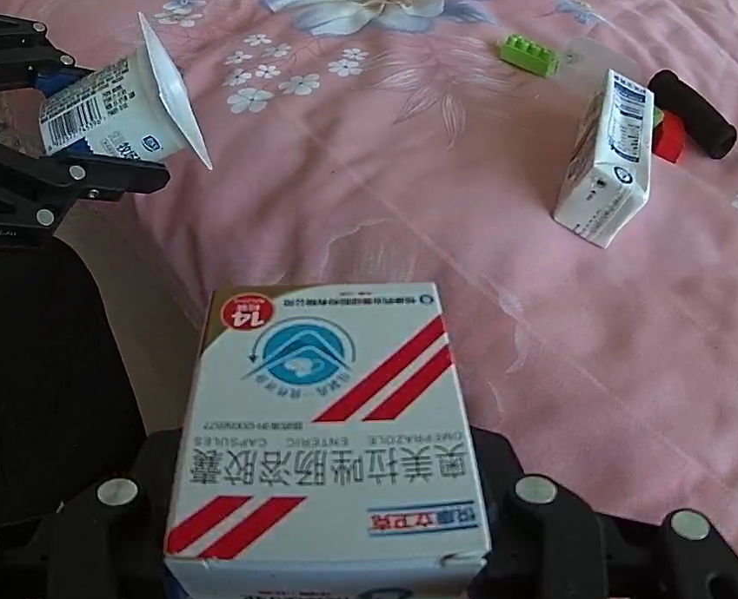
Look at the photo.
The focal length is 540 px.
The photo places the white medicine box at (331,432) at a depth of 3.1 inches.
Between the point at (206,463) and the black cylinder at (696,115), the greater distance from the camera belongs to the black cylinder at (696,115).
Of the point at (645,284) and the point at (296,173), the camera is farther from the point at (296,173).
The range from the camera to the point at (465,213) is 11.2 inches.
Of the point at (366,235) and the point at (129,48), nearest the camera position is the point at (366,235).
